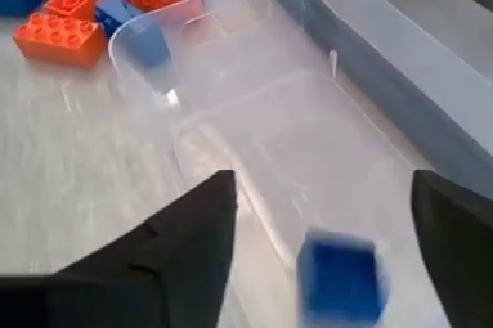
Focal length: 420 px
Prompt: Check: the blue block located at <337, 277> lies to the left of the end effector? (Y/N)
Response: N.

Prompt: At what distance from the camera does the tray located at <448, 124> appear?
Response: 23.3 centimeters.

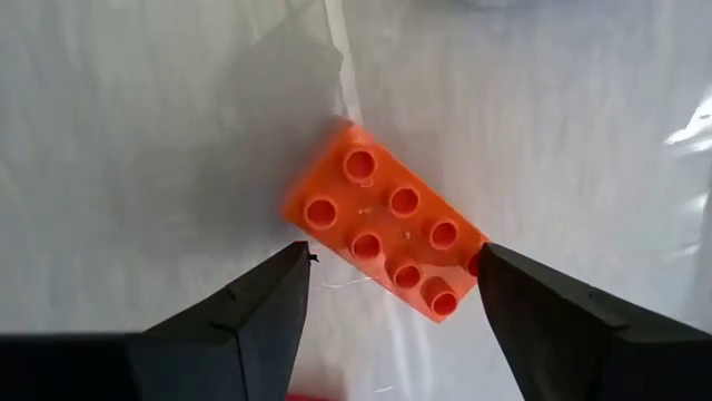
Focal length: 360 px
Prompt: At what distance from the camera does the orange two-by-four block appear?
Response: 9.9 centimeters.

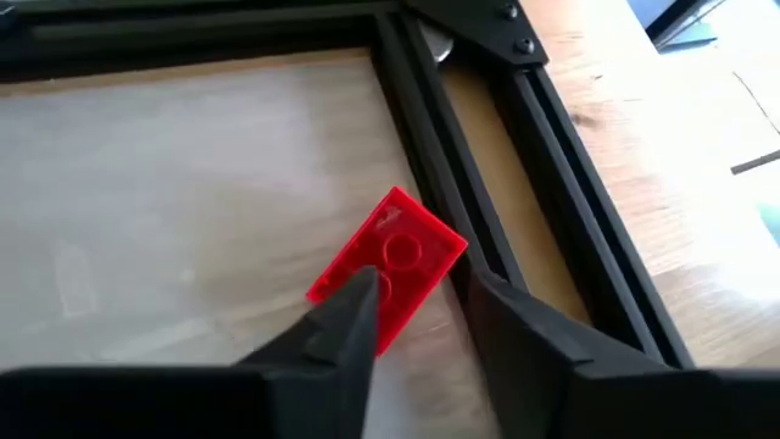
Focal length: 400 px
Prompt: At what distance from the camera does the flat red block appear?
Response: 13.0 centimeters.

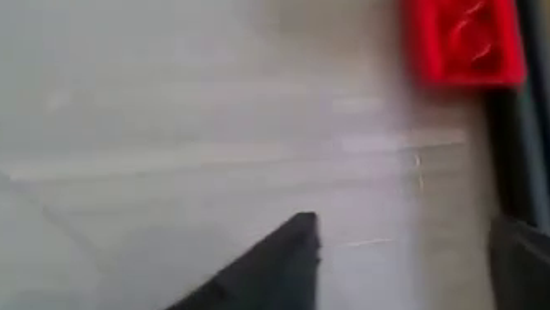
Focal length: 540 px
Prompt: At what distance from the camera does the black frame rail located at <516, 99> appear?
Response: 19.5 centimeters.

